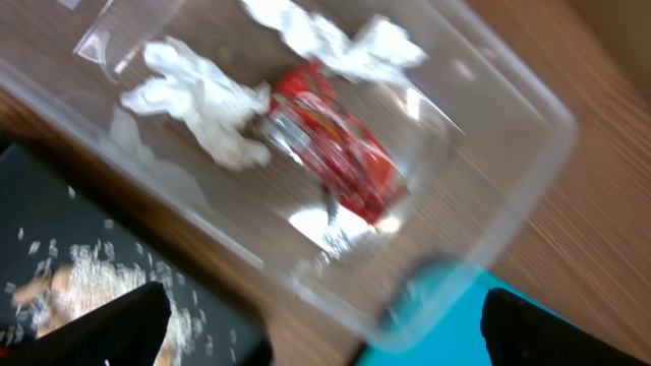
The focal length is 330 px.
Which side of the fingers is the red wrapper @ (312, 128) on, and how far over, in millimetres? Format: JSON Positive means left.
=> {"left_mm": 11}
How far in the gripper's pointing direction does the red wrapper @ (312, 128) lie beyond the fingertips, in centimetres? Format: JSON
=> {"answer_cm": 17.4}
